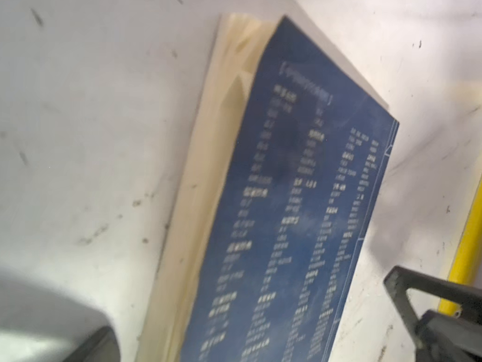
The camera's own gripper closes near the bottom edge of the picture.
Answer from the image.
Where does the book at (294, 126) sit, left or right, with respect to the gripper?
right
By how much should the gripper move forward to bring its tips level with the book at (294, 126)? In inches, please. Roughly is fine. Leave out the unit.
2
